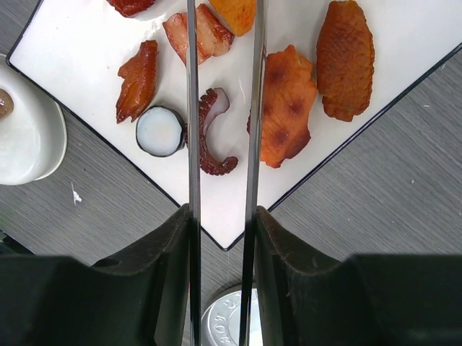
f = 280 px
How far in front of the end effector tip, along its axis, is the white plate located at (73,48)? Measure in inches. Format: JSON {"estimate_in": 4.4}
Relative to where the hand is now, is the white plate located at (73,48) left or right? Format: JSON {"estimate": "left"}
